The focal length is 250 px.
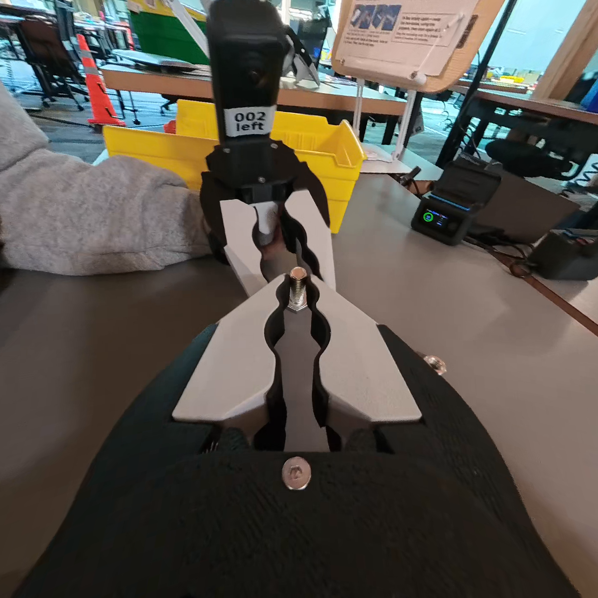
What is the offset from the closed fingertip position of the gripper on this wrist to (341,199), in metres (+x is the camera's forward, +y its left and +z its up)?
(0.159, -0.053, 0.111)

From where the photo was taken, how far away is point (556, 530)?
145 millimetres

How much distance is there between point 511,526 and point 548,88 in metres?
3.12

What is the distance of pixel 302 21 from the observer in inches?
75.92

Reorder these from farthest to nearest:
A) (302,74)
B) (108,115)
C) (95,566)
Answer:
1. (108,115)
2. (302,74)
3. (95,566)

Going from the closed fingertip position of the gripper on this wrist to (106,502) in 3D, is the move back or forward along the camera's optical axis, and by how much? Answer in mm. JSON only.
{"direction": "back", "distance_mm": 104}

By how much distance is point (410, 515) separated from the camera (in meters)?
0.04

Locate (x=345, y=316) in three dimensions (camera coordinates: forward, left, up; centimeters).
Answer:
(10.1, -1.9, -0.7)

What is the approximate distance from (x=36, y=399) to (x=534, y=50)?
5.16 metres

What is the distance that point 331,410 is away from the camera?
0.07 m

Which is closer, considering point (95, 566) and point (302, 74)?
point (95, 566)

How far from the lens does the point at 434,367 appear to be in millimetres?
214

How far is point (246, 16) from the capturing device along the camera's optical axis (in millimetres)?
133

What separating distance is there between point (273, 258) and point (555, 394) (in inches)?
11.44

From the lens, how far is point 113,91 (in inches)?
136.04

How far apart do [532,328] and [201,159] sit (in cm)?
39.9

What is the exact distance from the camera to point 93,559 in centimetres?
4.0

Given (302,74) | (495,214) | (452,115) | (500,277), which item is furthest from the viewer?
(452,115)

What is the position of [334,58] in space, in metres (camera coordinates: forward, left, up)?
(0.585, -0.082, 0.560)

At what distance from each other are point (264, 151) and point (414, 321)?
0.690ft

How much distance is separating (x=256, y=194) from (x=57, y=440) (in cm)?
20.9

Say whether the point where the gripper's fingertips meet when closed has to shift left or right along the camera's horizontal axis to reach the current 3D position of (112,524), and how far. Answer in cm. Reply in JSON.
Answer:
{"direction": "left", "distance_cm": 3.2}

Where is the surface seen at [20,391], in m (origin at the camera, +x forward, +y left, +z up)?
(0.169, 0.188, -0.062)

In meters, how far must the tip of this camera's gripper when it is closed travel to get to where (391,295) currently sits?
0.16

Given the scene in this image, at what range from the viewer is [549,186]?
2.79 m

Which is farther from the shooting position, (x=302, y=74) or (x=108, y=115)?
(x=108, y=115)

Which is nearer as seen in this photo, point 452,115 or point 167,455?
point 167,455
